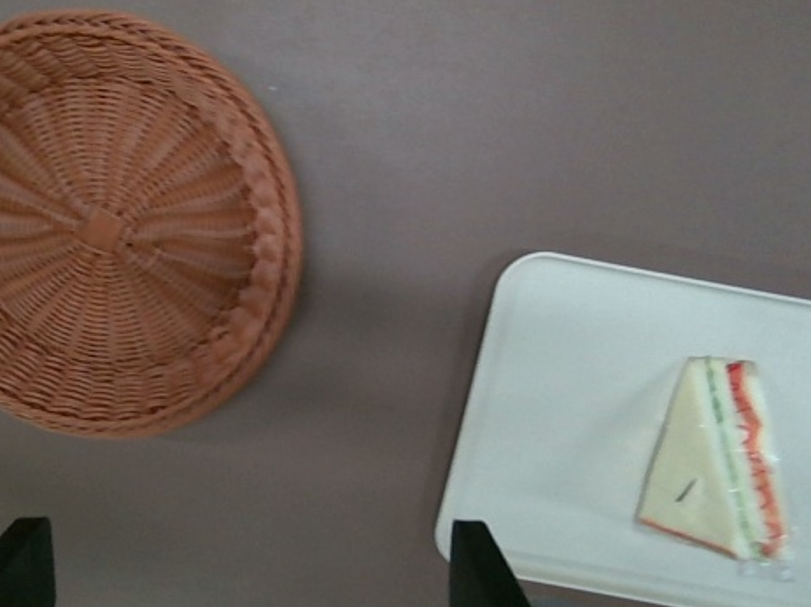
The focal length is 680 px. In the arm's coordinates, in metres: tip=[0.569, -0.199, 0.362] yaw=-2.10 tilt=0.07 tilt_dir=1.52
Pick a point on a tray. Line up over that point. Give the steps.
Tray: pixel (566, 389)
Going straight down, the gripper lands at: (319, 284)
Error right in the image ~ 0.190 m
Error up in the image ~ -0.083 m
Image right, in the arm's axes = (cos(yaw), sin(yaw)) = (cos(-2.10), sin(-2.10)) = (-0.505, -0.863)
Image up, in the arm's axes = (-sin(yaw), cos(yaw)) = (0.863, -0.505)
Move = error right * image right + error up * image up = 0.190 * (-0.505, -0.863) + (-0.083) * (0.863, -0.505) = (-0.168, -0.122) m
Goal = tip + move = (0.569, -0.199) + (-0.168, -0.122) = (0.401, -0.321) m
Distance to move = sqrt((-0.168)**2 + (-0.122)**2) = 0.208 m
Lined up before the move (within 0.02 m)? 0.208 >= 0.02, so no
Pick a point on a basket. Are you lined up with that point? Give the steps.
Basket: pixel (93, 223)
Going straight down, the gripper lands at: (319, 284)
Error right in the image ~ -0.165 m
Error up in the image ~ 0.049 m
Image right, in the arm's axes = (cos(yaw), sin(yaw)) = (cos(-2.10), sin(-2.10)) = (-0.505, -0.863)
Image up, in the arm's axes = (-sin(yaw), cos(yaw)) = (0.863, -0.505)
Move = error right * image right + error up * image up = -0.165 * (-0.505, -0.863) + 0.049 * (0.863, -0.505) = (0.126, 0.118) m
Goal = tip + move = (0.569, -0.199) + (0.126, 0.118) = (0.695, -0.081) m
Distance to move = sqrt(0.126**2 + 0.118**2) = 0.173 m
Lined up (within 0.02 m)? 0.173 >= 0.02, so no
